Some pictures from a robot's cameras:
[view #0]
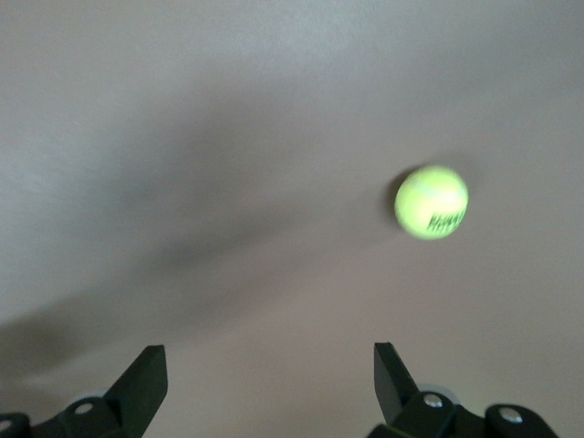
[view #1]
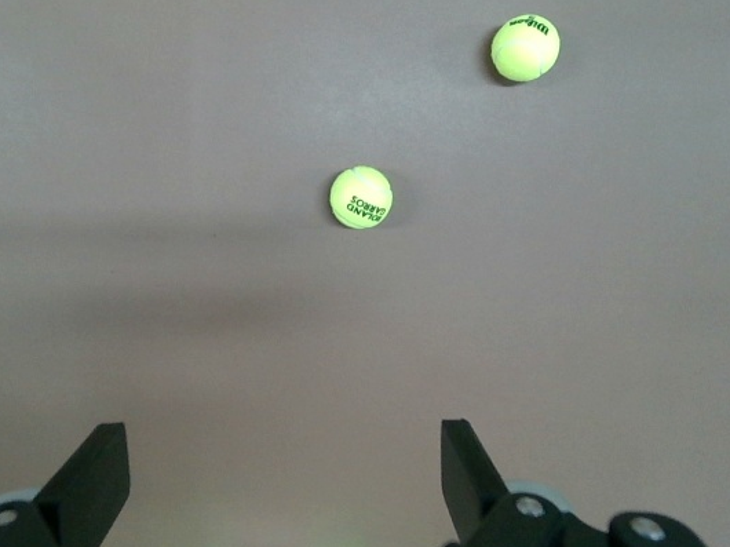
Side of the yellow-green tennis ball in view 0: right.
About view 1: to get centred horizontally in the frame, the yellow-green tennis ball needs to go left.
